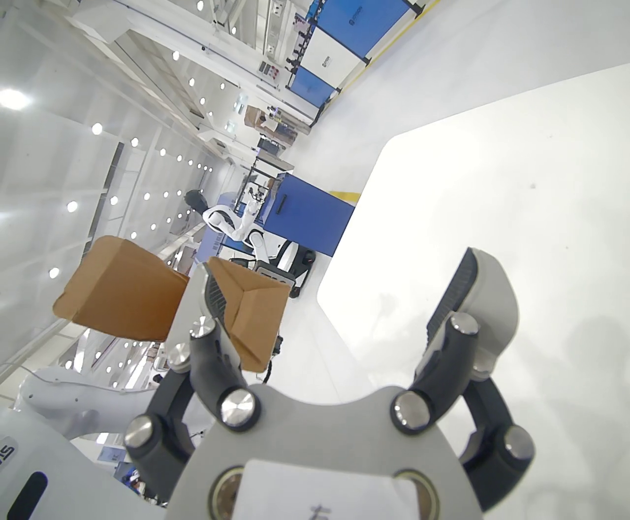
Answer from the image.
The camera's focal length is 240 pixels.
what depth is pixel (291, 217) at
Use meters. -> That's 1.599 meters.
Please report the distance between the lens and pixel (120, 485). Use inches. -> About 12.0 inches from the camera.
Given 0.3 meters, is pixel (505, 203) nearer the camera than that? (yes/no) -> No.
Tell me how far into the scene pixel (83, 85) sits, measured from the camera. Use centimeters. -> Around 336.6 centimeters.
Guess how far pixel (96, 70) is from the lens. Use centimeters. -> Depth: 347.3 centimeters.
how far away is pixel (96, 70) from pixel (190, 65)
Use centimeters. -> Straight line: 205.9 centimeters.
